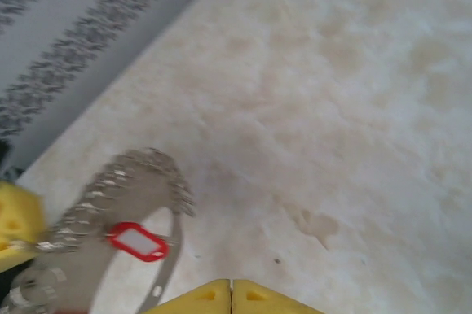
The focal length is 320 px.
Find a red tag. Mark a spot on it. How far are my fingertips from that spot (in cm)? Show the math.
Where the fingertips would meet: pixel (233, 296), depth ≈ 9.3 cm
Red tag: pixel (138, 242), depth ≈ 21.5 cm
Ahead = object depth − fingertip depth = 21.5 − 9.3 = 12.2 cm
Right of the fingertips ≈ -6.3 cm
Down from the fingertips ≈ 0.9 cm
Total distance = √(ahead² + right² + down²) = √(12.2² + (-6.3)² + 0.9²) = 13.8 cm
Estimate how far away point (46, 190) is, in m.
0.543
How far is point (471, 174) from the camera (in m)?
0.256
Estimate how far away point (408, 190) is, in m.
0.272
